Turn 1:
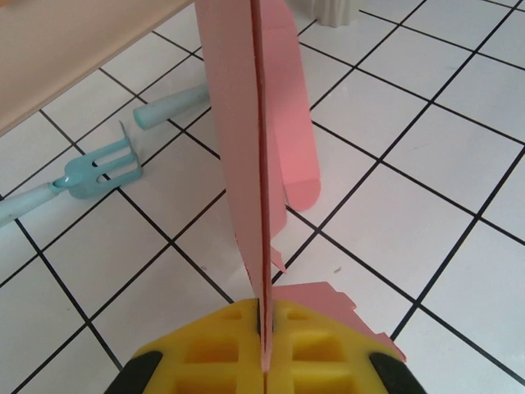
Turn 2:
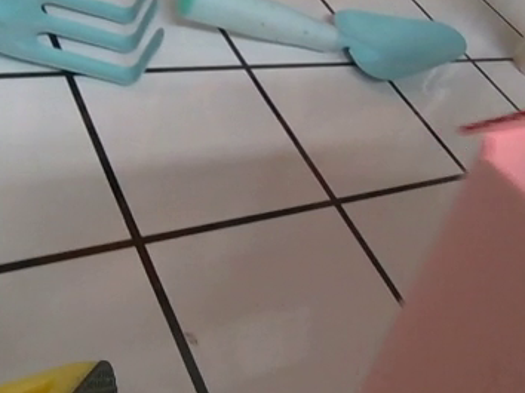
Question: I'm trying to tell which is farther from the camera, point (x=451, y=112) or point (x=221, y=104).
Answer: point (x=451, y=112)

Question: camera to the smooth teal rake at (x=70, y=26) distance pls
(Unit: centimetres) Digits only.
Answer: 29

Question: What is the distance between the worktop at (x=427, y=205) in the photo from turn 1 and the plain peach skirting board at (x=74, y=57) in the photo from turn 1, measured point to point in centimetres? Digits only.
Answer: 50

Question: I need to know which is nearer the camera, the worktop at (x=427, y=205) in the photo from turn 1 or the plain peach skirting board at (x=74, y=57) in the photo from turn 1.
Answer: worktop

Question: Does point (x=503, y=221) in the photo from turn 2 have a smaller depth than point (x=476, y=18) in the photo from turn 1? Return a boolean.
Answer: True

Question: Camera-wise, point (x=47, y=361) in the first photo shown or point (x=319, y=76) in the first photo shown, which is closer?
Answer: point (x=47, y=361) in the first photo shown

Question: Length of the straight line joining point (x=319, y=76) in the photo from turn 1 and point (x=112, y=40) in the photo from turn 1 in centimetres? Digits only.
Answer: 32

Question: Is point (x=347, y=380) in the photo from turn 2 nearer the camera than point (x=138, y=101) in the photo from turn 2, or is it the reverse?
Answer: point (x=347, y=380) in the photo from turn 2

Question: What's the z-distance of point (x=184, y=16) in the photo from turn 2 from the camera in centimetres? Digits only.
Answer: 32

